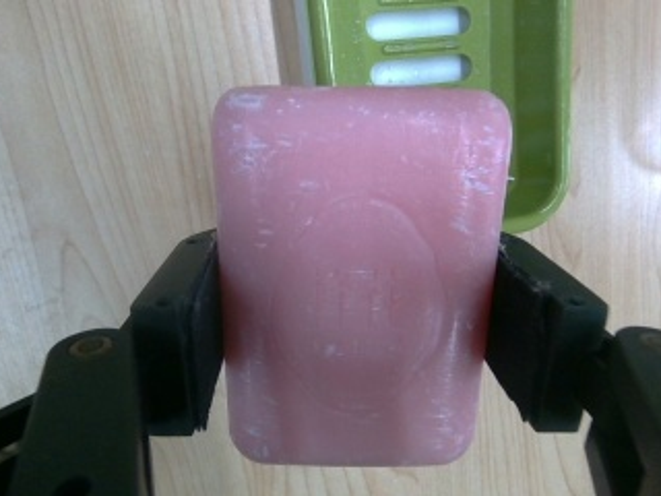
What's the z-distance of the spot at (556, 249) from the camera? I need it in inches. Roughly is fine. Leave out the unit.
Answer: 9
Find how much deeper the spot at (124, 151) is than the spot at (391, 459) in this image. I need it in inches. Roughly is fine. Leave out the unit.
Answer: 4
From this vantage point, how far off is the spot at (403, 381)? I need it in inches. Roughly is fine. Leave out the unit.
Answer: 3
